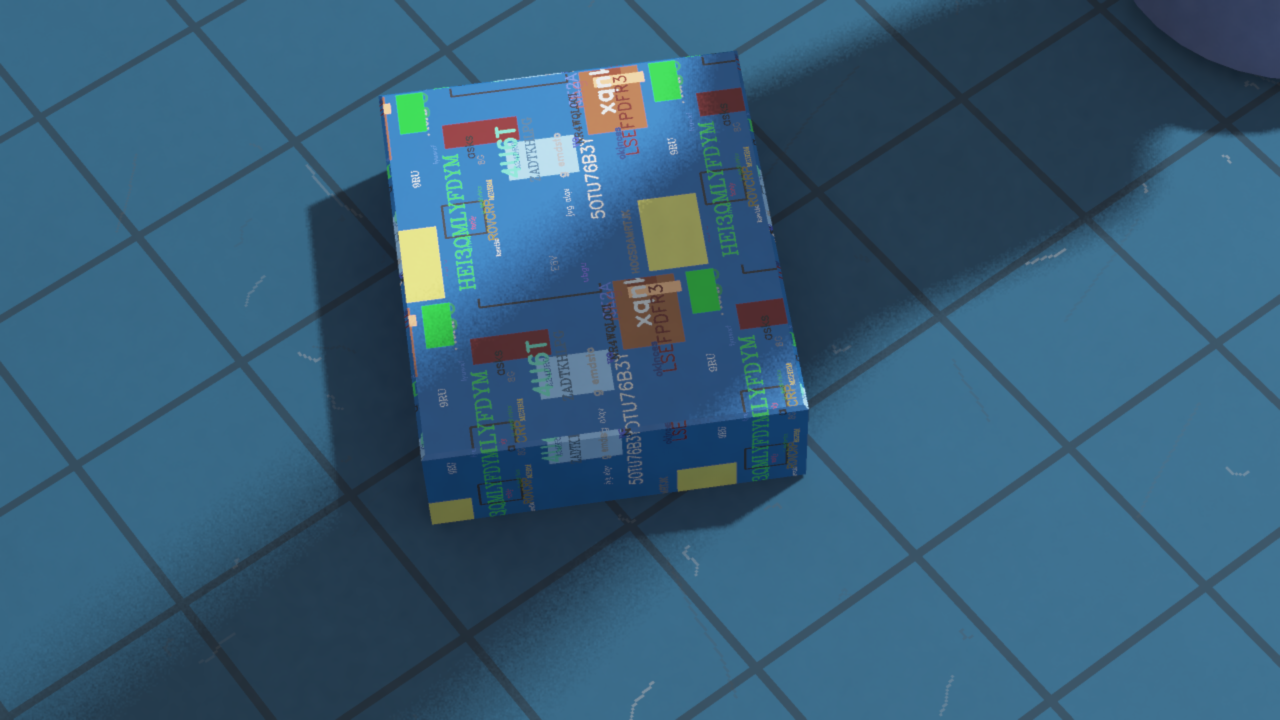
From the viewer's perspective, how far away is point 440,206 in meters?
0.61

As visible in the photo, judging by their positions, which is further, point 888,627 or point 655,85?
point 655,85

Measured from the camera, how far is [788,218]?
2.108ft

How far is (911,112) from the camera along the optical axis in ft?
2.15

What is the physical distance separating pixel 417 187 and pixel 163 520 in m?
0.08

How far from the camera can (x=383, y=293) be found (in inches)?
24.99

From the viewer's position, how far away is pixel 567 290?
23.72 inches

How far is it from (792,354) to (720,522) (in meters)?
0.04

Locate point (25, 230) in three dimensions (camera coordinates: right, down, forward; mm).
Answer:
(-130, -27, 646)

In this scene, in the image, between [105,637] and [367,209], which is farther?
[367,209]

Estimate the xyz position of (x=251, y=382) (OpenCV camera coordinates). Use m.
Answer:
(-0.079, 0.005, 0.624)

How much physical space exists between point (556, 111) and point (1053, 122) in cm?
10.9

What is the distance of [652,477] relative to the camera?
1.971 feet

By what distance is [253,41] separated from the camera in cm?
67.1

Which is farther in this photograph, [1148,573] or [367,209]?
[367,209]

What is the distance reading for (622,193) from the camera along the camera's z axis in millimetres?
615

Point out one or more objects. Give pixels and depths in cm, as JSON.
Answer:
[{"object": "box", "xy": [591, 288], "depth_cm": 60.3}]

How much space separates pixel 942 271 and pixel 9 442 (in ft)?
0.64
